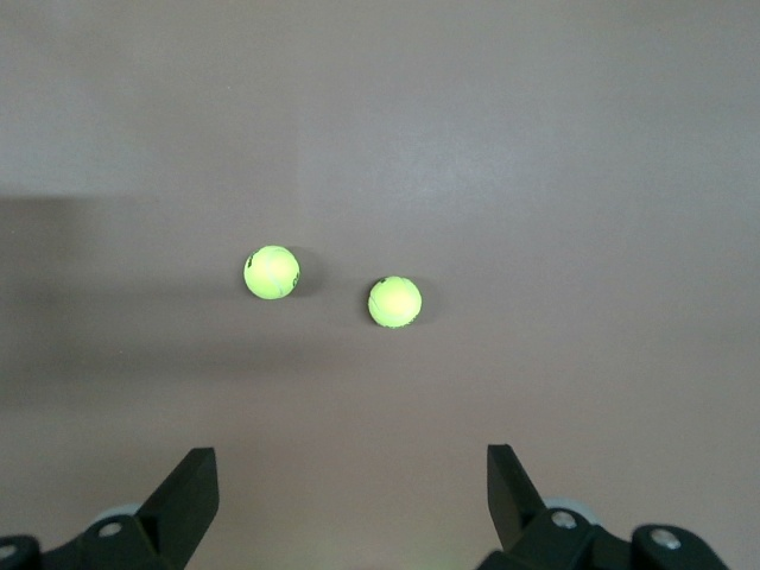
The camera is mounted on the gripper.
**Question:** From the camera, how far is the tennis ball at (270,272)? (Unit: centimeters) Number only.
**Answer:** 54.7

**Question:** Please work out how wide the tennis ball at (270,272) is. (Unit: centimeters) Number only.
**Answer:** 6.5

